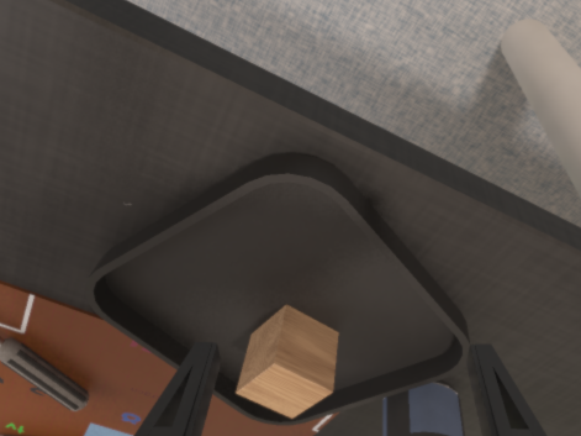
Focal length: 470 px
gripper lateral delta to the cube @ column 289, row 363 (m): 0.031 to the left
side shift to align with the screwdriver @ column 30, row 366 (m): 0.209 to the left
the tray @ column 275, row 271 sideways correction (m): 0.040 to the left
